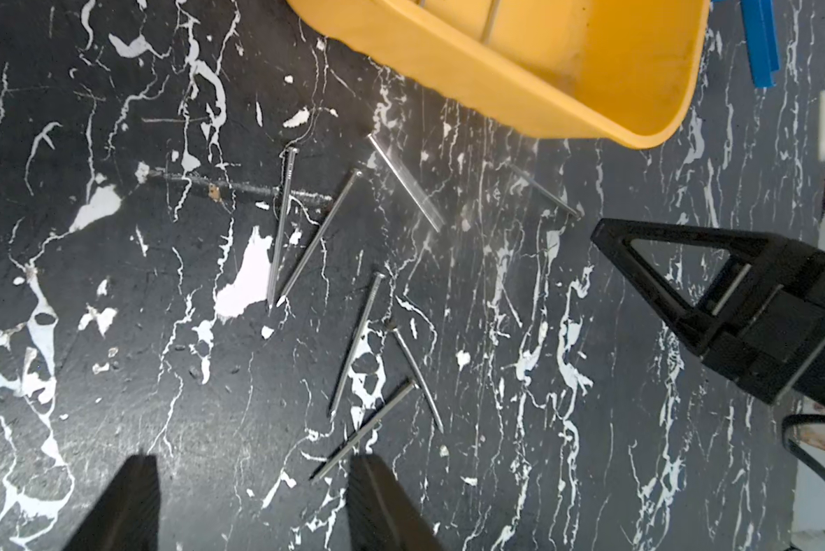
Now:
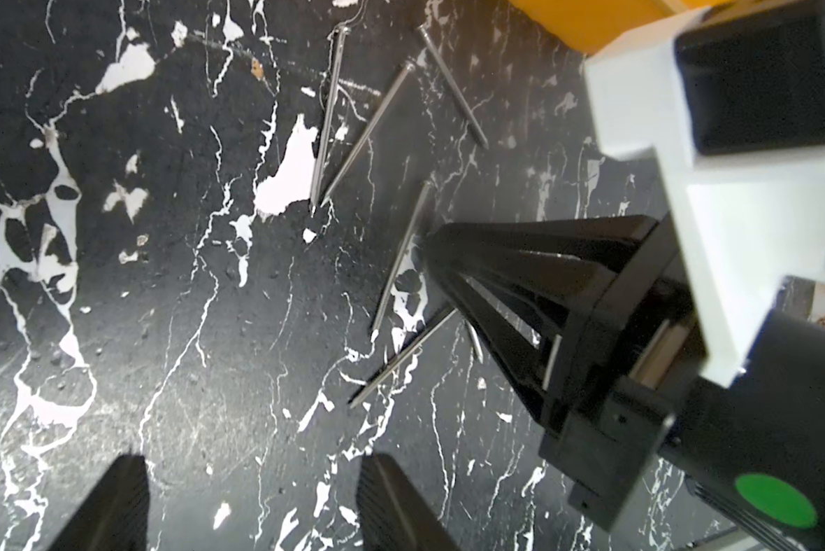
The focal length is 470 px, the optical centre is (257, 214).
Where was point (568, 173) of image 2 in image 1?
[526, 247]
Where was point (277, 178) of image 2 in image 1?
[235, 284]
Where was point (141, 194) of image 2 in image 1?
[111, 313]
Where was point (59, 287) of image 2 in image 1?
[40, 399]
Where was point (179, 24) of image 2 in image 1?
[142, 164]
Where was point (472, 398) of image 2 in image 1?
[434, 465]
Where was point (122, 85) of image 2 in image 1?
[92, 222]
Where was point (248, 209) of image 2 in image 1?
[209, 315]
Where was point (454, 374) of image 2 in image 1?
[415, 445]
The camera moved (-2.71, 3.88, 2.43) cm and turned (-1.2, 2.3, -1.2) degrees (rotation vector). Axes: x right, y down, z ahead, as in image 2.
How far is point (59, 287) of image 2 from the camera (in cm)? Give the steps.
In image 1: (40, 399)
Lens distortion: small, but non-square pixels can throw off triangulation
Estimated depth ≈ 15.5 cm
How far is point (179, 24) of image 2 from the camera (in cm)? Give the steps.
In image 1: (142, 164)
Lens distortion: small, but non-square pixels can throw off triangulation
Estimated depth ≈ 16.7 cm
